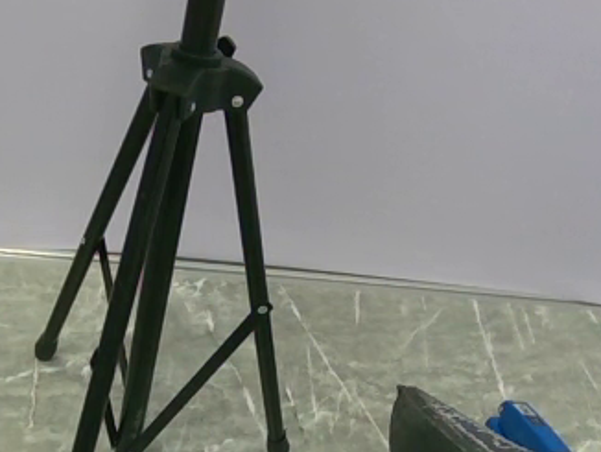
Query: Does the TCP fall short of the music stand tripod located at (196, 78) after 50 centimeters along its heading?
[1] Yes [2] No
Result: 2
